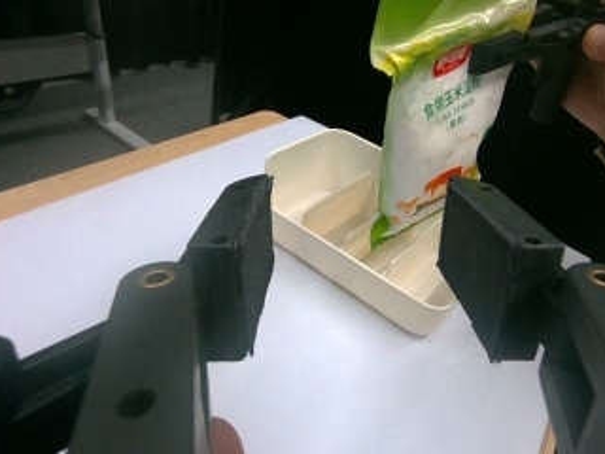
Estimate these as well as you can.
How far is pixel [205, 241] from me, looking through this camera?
80 mm.

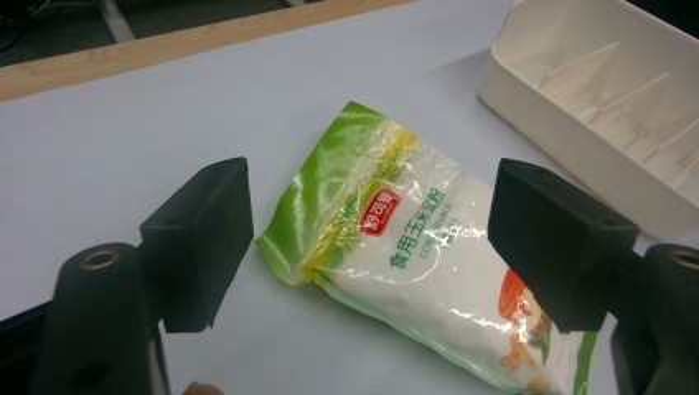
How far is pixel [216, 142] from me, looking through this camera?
285 mm.

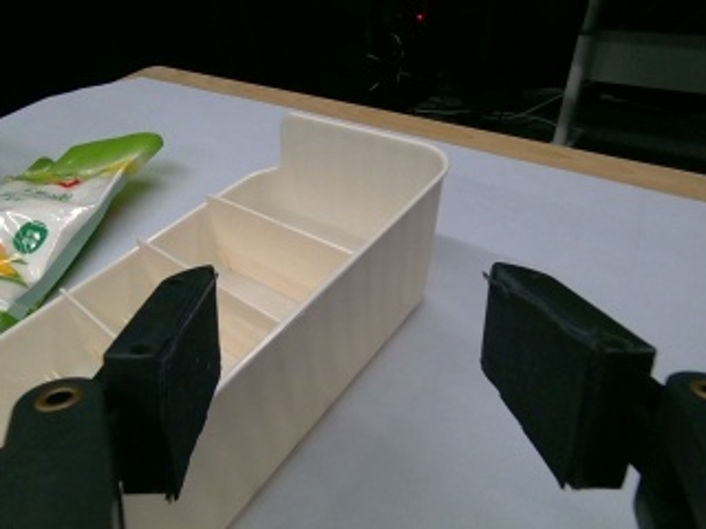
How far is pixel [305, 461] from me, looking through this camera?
224 mm.

